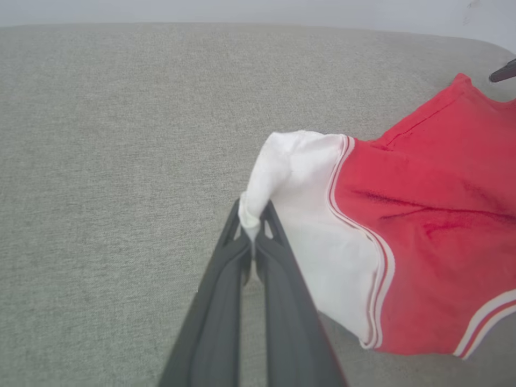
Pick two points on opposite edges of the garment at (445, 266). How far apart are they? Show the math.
Real size ≈ 21.1 cm
Edge pixels: (399, 122), (472, 351)
Apparent size = sqrt((472 - 399)^2 + (351 - 122)^2) = 240 px
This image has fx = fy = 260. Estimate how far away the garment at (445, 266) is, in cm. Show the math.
Depth = focal length * real size / apparent size = 260 * 21.1 / 240 = 22.9 cm
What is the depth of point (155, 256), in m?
0.176
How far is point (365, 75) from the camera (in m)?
0.334
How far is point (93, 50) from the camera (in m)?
0.296
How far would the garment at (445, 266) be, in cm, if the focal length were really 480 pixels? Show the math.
Depth = focal length * real size / apparent size = 480 * 21.1 / 240 = 42.2 cm
